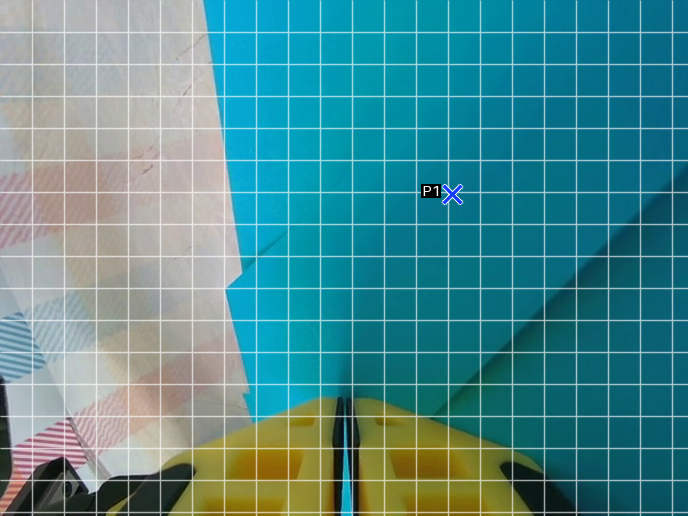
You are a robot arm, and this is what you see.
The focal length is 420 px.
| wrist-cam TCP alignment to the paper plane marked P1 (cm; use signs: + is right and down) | (+1.4, -5.5) |
